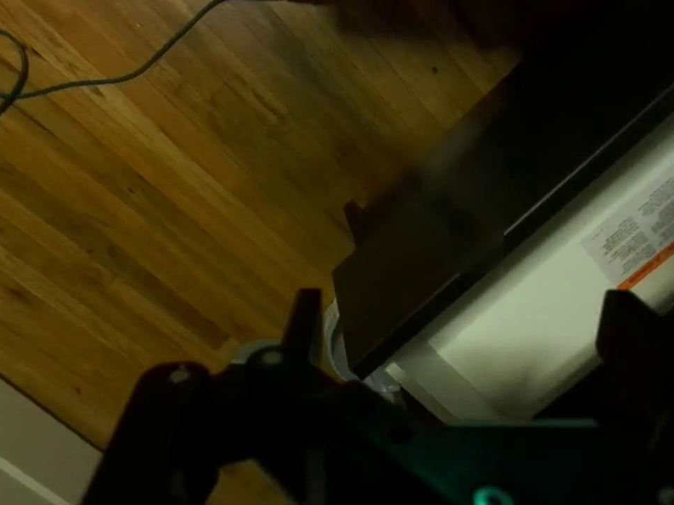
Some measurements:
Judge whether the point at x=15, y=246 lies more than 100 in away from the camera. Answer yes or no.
no
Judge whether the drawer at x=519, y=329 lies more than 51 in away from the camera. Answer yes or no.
no
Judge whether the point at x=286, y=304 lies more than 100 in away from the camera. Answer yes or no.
no
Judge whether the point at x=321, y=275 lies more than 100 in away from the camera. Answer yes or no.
no
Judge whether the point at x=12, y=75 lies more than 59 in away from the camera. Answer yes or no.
no
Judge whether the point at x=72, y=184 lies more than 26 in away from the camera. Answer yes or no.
yes
